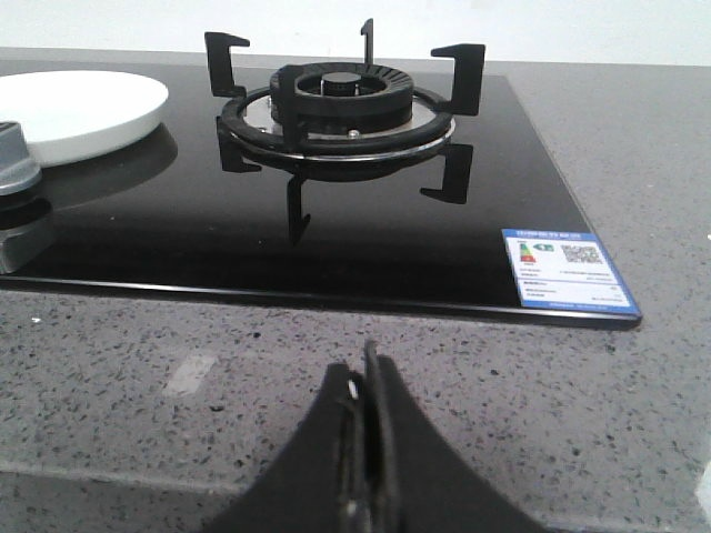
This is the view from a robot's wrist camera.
In image terms, the vertical direction the plate near (78, 116) must move to reach the sticker near (563, 271) is down.
The sticker near (563, 271) is placed, relative to the plate near (78, 116), to the right in this shot.
the depth move for the plate near (78, 116) to reach the sticker near (563, 271), relative to the camera, is closer
